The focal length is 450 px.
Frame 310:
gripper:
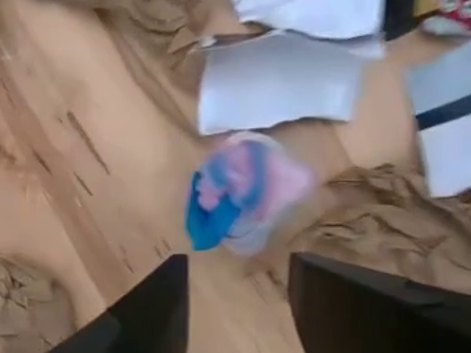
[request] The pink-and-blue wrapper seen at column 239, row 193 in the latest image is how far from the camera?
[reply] Maybe 17.5 centimeters.
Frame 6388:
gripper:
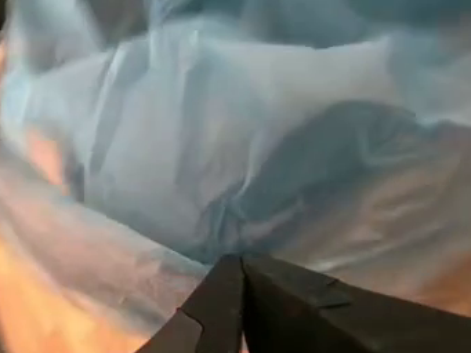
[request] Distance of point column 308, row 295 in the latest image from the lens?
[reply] Looks like 7.2 centimeters.
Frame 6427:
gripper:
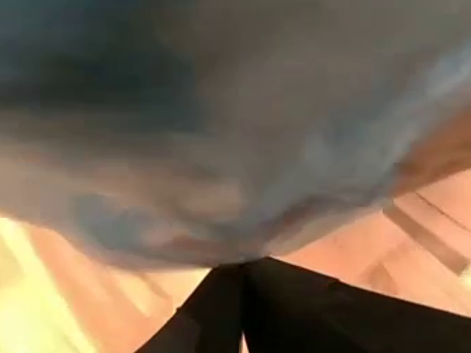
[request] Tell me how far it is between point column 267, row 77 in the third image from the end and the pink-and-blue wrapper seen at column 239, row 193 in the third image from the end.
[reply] approx 6.2 centimeters
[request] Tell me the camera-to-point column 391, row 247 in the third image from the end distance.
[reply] About 21.2 centimeters.
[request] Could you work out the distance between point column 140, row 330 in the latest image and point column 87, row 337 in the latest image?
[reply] About 3.5 centimeters.
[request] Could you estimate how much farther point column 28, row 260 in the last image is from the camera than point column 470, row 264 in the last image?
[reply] 6.0 centimeters.
